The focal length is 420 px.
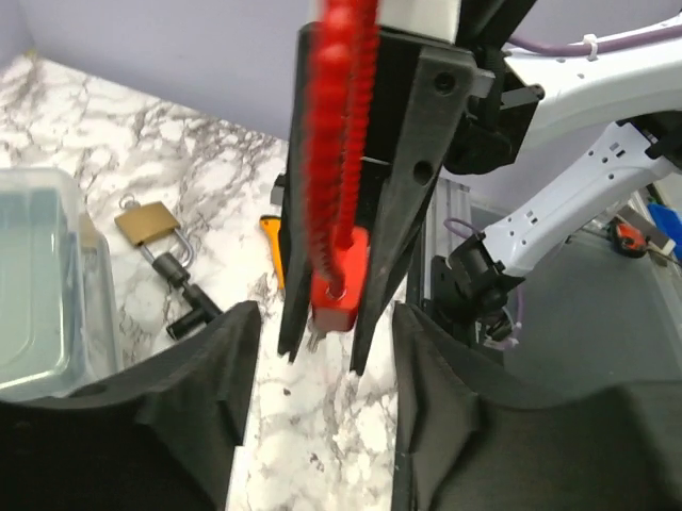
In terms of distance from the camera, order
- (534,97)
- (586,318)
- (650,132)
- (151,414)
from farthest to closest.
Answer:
(586,318) > (650,132) > (534,97) > (151,414)

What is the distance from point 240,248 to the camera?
0.595 m

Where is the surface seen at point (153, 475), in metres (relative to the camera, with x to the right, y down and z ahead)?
(-0.033, 0.037, 0.071)

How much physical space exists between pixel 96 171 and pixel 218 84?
263 mm

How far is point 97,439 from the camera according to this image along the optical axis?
54 millimetres

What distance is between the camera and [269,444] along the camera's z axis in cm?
45.3

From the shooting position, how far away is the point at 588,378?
63.6cm

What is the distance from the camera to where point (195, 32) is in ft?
2.199

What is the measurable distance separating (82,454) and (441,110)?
0.480 ft

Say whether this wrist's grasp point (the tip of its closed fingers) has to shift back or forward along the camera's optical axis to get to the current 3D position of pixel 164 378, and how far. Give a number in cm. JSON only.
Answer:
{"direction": "back", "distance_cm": 6.9}

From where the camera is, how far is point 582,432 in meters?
0.041

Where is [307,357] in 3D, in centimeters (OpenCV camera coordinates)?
(-4.7, 12.2, 52.7)

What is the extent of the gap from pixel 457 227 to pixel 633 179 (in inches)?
14.12

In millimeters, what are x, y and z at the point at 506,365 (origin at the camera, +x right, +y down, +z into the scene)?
(236, 153, 606)

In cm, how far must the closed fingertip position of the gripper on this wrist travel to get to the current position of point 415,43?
10.5

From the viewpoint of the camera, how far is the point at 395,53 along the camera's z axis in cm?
15.8

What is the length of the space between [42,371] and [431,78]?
10.29 inches

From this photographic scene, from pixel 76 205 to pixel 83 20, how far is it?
550 mm

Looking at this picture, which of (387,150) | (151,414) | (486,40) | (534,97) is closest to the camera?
(151,414)

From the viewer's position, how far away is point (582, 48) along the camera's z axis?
0.981 ft

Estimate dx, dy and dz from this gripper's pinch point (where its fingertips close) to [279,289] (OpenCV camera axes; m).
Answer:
(-0.082, 0.020, 0.425)

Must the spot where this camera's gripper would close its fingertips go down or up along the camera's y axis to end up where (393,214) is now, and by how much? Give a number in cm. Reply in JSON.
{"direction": "up", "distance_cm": 3.7}

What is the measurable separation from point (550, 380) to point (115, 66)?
89.0 cm

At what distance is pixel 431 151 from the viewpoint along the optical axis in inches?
6.26

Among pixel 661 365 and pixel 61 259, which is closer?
pixel 61 259

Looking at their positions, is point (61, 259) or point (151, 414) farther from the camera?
point (61, 259)

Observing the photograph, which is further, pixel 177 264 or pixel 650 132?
pixel 177 264
